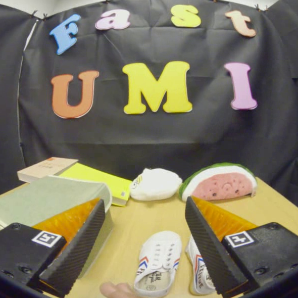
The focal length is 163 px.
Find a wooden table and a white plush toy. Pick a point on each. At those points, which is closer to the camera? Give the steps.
Wooden table: at (143, 220), depth ≈ 42.5 cm
White plush toy: at (155, 184), depth ≈ 52.6 cm
Comparison: 42.5 < 52.6
Closer: wooden table
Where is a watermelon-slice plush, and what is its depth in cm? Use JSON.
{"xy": [220, 182], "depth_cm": 48.6}
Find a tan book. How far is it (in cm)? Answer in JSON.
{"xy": [47, 168], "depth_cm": 52.9}
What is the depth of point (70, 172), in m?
0.536
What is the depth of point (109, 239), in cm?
32.4
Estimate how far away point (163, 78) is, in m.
0.795
